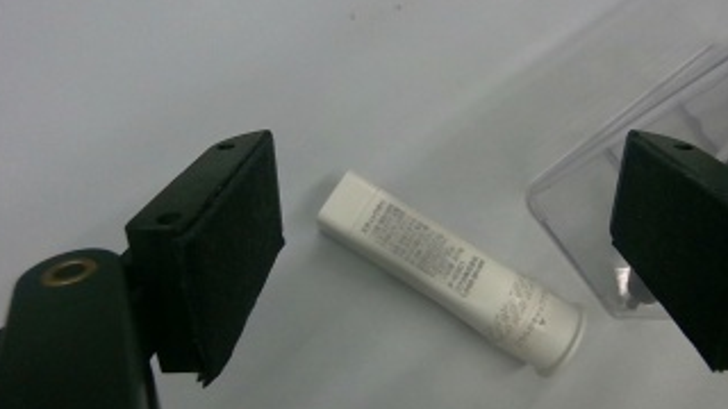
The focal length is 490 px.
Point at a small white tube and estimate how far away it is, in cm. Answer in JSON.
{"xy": [506, 305], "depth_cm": 15.0}
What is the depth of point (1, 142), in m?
0.16
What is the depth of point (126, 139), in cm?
16.7
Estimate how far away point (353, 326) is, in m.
0.16
